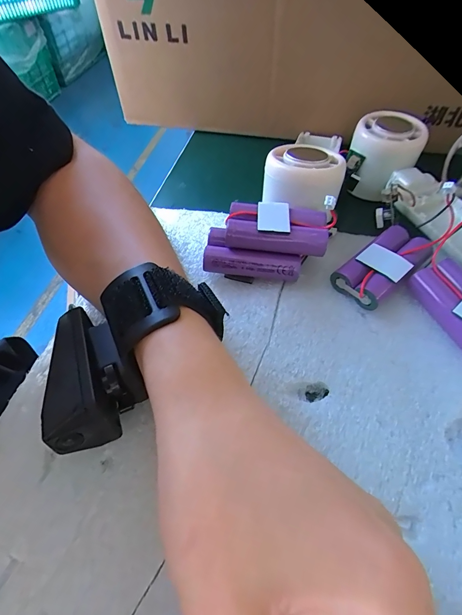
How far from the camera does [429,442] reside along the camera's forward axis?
0.561 feet

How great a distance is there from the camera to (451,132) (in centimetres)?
32.8

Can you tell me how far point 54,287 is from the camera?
1184mm

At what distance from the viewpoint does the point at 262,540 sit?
8.9 cm

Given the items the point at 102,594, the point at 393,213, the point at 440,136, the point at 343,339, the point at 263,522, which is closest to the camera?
the point at 263,522

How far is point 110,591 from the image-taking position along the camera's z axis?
0.453ft

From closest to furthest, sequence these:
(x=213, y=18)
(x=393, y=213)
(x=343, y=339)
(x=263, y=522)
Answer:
(x=263, y=522)
(x=343, y=339)
(x=393, y=213)
(x=213, y=18)

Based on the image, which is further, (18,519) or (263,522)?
(18,519)

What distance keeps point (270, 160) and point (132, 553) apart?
23.9 centimetres

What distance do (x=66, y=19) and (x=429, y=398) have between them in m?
2.64

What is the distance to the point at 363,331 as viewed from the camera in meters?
0.21

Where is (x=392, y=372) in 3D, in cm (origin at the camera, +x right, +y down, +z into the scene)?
(9.4, 3.8, 19.4)

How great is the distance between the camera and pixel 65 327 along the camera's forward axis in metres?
0.17

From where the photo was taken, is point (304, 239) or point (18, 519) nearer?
point (18, 519)

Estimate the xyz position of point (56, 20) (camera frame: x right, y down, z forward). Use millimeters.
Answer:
(-988, -1627, 1882)

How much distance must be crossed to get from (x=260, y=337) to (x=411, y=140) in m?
0.21

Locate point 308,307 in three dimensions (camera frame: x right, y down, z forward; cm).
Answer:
(5.1, 0.0, 22.0)

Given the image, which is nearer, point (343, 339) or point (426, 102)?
point (343, 339)

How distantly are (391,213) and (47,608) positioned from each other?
0.30 m

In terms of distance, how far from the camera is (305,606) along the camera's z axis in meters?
0.09

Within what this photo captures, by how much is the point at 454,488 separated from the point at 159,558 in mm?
140

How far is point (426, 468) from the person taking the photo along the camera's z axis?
164mm

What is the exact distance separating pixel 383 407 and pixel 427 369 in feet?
0.13
